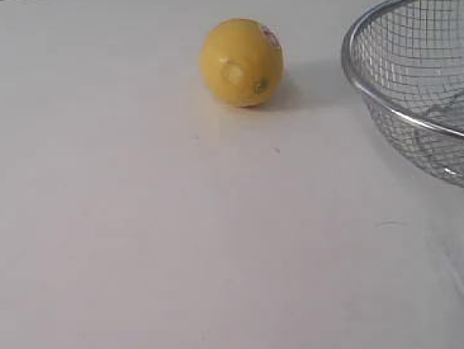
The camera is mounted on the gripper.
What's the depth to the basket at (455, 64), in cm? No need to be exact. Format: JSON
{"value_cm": 41}
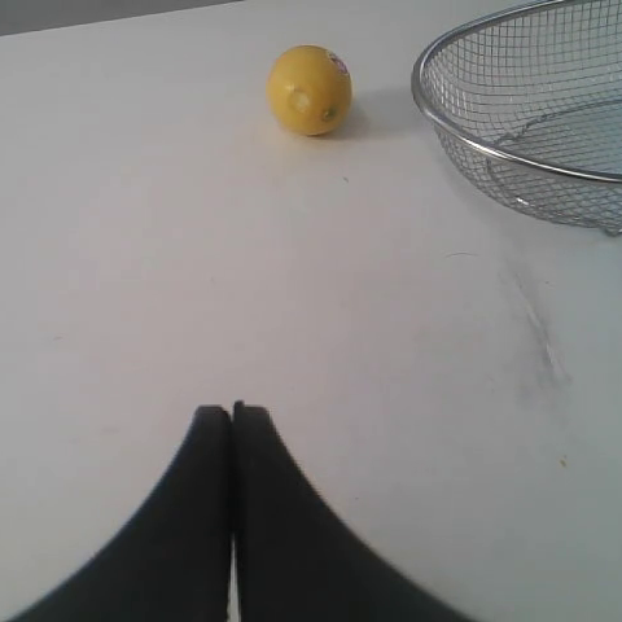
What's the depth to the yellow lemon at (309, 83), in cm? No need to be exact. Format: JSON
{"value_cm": 41}
